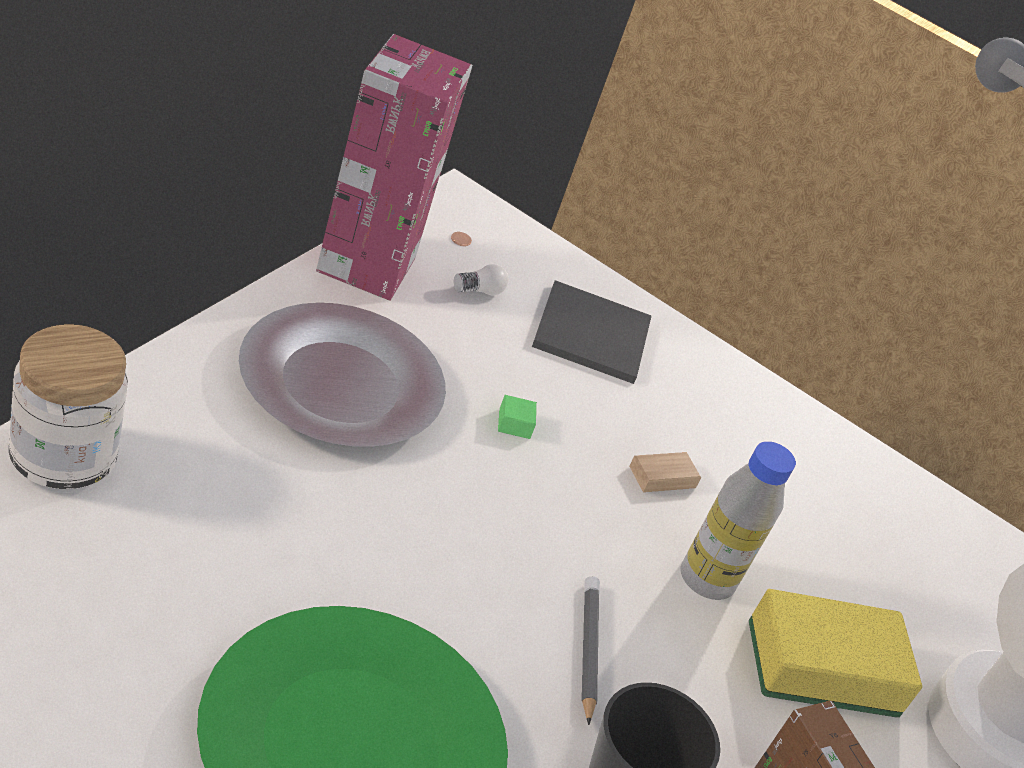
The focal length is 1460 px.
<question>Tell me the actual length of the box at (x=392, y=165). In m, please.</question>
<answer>It's about 0.210 meters long.</answer>
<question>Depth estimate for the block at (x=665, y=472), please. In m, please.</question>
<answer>Estimated at 1.149 meters.</answer>
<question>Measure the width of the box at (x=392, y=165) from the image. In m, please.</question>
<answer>Around 0.080 meters across.</answer>
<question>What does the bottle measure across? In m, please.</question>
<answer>It's about 0.043 meters across.</answer>
